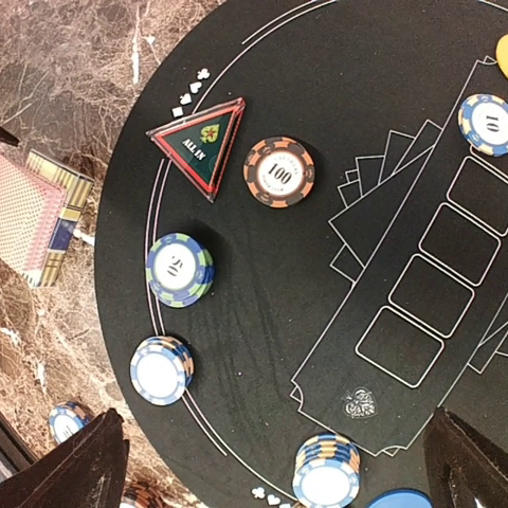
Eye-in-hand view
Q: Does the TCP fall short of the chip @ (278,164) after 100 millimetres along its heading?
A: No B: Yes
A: B: Yes
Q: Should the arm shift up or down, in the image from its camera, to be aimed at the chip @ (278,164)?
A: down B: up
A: B: up
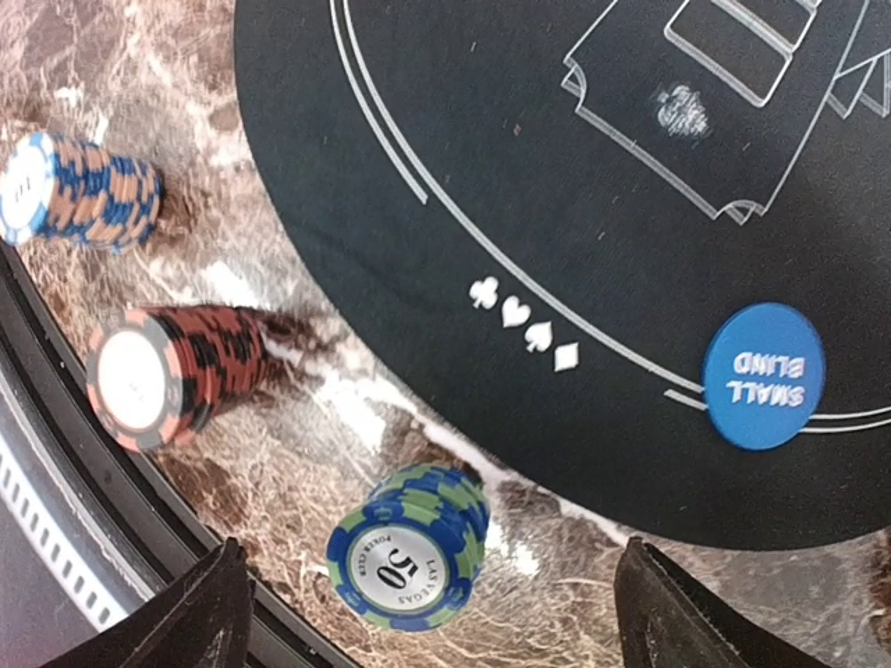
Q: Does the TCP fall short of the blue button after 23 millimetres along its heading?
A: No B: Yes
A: B: Yes
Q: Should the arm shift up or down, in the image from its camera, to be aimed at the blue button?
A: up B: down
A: A: up
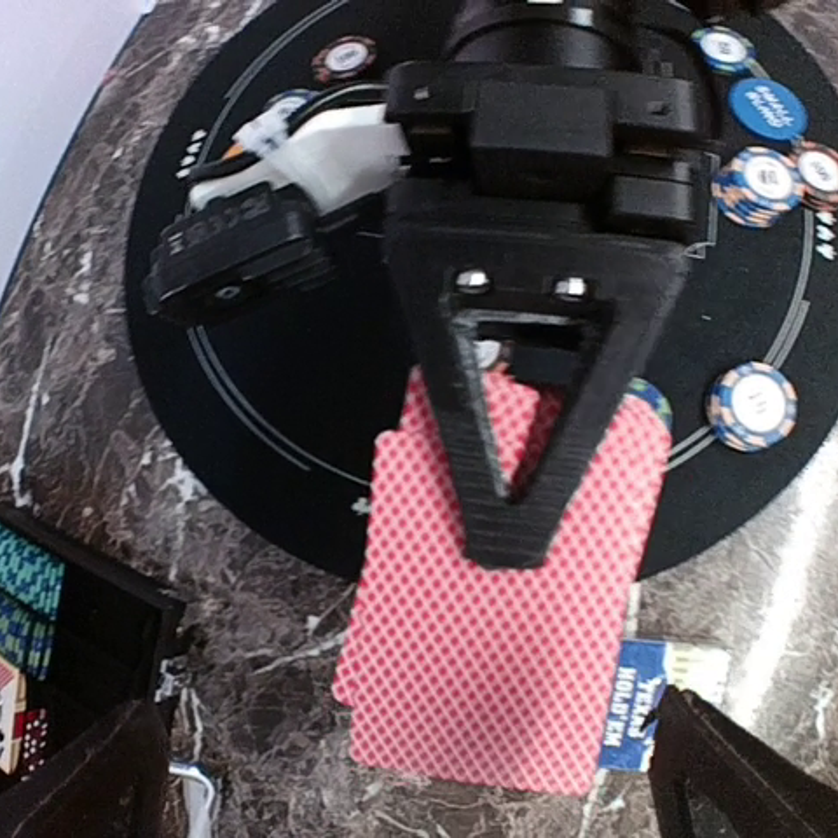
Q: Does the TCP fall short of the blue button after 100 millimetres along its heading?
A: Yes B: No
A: A: Yes
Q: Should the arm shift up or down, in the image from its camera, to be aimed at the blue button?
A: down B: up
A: B: up
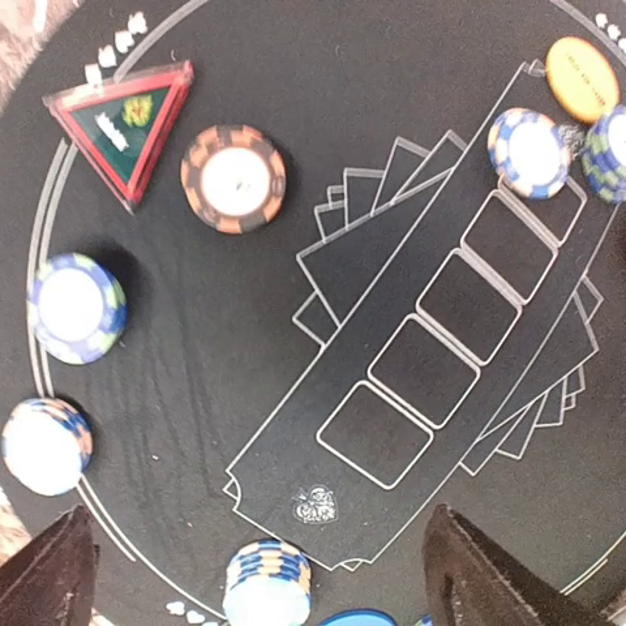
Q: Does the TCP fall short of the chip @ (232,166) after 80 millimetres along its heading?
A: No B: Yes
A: B: Yes
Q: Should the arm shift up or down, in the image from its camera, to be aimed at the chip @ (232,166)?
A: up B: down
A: A: up
